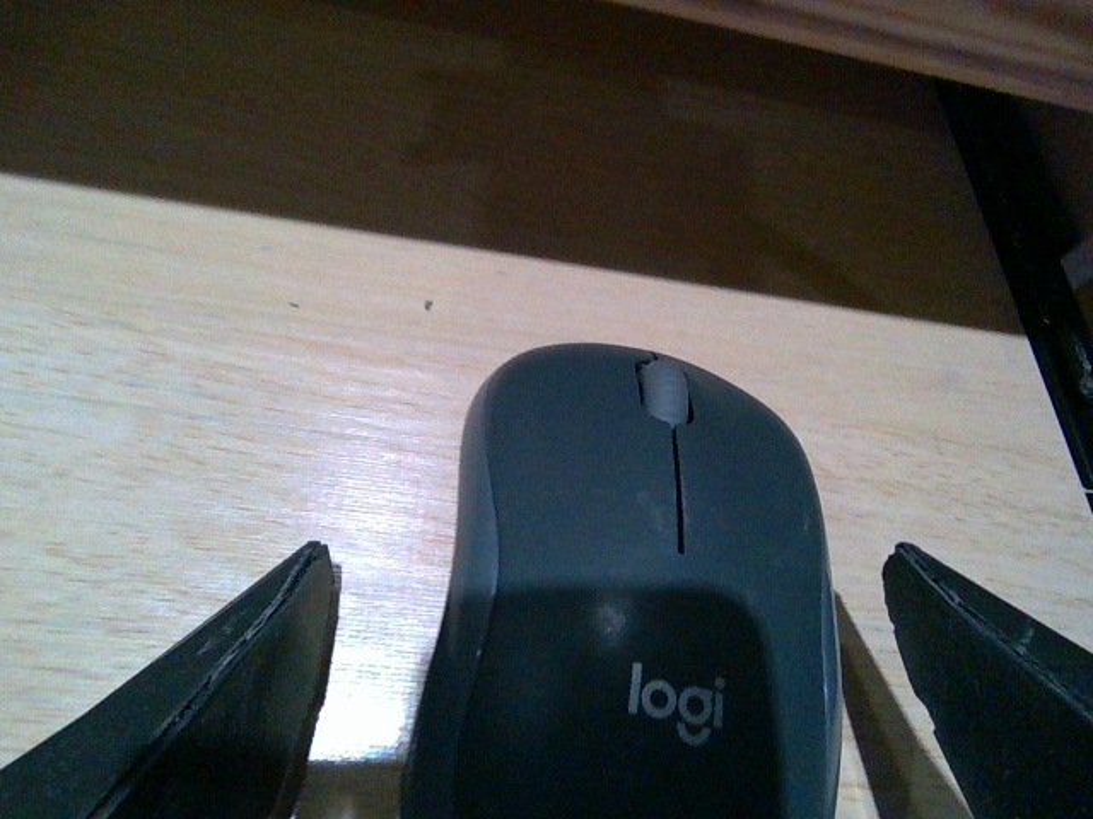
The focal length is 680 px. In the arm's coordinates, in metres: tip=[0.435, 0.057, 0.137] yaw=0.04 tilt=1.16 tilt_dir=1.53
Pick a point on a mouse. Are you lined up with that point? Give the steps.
Mouse: at (636, 661)
Where the gripper would land if it went straight down: (600, 570)
Gap right in the picture ≈ 0.000 m
Gap up in the picture ≈ -0.018 m
Picture right, in the arm's axes = (cos(yaw), sin(yaw)) = (cos(0.04), sin(0.04)) = (0.999, 0.040)
Picture up, in the arm's axes = (-sin(yaw), cos(yaw)) = (-0.040, 0.999)
Move = gap right * picture right + gap up * picture up = 0.000 * (0.999, 0.040) + (-0.018) * (-0.040, 0.999) = (0.001, -0.018) m
Goal = tip + move = (0.435, 0.057) + (0.001, -0.018) = (0.436, 0.039) m
Length of the move = sqrt(0.001^2 + (-0.018)^2) = 0.018 m
Lined up (within 0.02 m)? 0.018 < 0.02, so yes
